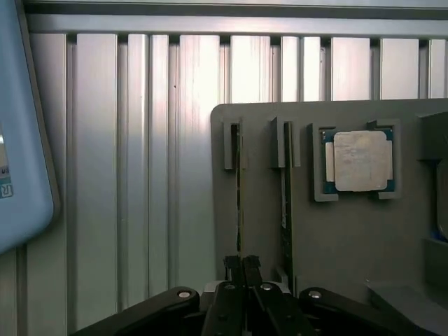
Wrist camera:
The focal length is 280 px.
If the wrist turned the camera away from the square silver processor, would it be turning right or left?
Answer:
left
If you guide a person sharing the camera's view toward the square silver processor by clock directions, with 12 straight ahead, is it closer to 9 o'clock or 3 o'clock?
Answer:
3 o'clock
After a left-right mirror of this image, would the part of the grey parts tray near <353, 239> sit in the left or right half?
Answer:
left
